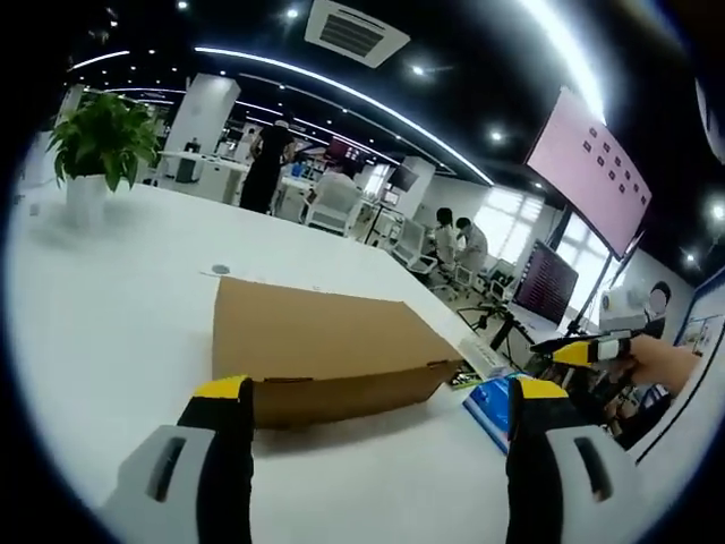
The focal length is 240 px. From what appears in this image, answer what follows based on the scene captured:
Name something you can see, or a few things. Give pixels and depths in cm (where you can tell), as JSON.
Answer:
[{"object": "blue packet", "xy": [494, 405], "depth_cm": 30.2}, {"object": "plant", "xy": [100, 142]}, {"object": "box", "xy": [323, 353], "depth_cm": 21.2}]

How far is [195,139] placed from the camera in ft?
10.935

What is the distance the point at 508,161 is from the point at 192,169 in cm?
618.1

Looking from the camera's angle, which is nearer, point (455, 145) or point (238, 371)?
point (238, 371)

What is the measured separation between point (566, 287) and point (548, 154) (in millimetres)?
501

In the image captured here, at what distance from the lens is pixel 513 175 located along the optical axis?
4.095 metres

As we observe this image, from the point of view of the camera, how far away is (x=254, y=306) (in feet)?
0.751

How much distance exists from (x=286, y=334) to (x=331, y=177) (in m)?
2.350

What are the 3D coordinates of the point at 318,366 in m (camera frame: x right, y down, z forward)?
(-0.050, 0.079, 0.193)

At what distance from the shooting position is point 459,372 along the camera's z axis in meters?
0.437

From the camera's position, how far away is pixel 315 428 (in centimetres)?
21.7

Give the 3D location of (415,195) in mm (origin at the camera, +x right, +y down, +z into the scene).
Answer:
(1033, -2161, 6133)

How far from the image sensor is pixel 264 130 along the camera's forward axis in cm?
208.9

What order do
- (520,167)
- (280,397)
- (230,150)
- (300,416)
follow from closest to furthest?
(280,397) < (300,416) < (520,167) < (230,150)

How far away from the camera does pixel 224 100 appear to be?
3.355 metres

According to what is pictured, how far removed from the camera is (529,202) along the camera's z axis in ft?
14.058

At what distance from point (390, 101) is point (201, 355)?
4464 mm

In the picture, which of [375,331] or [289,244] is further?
[289,244]
